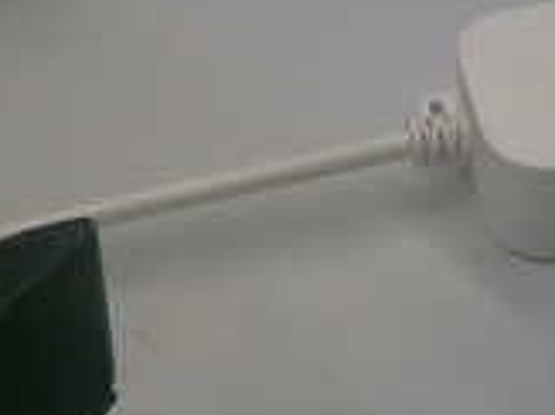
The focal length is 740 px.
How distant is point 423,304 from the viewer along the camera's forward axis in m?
0.169

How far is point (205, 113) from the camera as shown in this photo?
24.2 cm

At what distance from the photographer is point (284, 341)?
17.2 cm

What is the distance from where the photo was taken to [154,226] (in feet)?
0.690

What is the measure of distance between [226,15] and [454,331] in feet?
0.552

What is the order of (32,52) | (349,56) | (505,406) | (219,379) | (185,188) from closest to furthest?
1. (505,406)
2. (219,379)
3. (185,188)
4. (349,56)
5. (32,52)

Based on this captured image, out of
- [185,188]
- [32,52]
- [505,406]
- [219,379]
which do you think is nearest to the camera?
[505,406]

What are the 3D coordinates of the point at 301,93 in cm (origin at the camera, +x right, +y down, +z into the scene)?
(0.8, -3.6, 23.8)

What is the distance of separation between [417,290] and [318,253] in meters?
0.028

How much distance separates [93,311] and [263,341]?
0.090 metres

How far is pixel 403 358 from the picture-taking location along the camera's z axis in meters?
0.161

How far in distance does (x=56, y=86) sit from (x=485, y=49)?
0.160 meters

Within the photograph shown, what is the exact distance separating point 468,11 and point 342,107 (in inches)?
2.42

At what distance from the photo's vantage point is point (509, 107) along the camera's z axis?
16.3 cm

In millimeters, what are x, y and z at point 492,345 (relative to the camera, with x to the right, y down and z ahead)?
(47, 30, 157)

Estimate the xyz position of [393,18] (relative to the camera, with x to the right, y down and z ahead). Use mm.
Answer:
(41, -67, 257)

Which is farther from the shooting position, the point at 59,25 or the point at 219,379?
the point at 59,25

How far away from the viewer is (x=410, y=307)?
169 mm

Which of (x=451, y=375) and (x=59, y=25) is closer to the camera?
(x=451, y=375)

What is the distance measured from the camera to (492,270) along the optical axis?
0.561ft

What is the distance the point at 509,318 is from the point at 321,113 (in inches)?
3.70

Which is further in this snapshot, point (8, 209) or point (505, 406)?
point (8, 209)

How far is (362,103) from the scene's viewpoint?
8.93 inches
